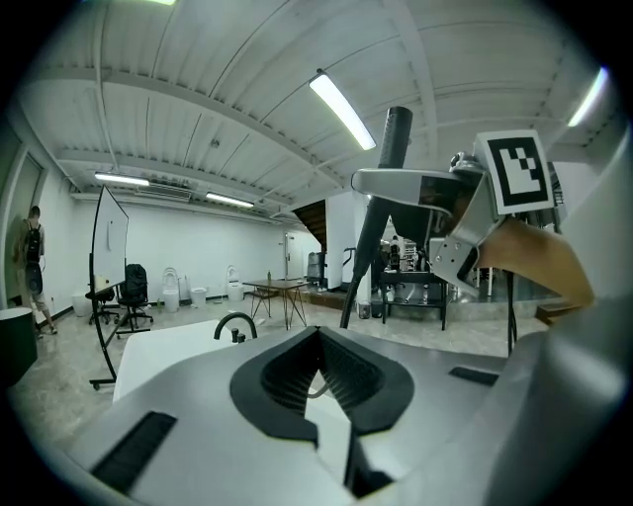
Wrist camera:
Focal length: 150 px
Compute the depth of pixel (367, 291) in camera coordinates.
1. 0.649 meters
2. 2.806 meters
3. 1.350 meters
2.
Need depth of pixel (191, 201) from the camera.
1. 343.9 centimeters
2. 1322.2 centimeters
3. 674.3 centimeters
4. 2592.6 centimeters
1.
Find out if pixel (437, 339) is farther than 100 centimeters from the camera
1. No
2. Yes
2.
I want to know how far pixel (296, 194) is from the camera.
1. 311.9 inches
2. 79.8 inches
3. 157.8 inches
3.
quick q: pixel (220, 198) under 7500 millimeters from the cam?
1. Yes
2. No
1.
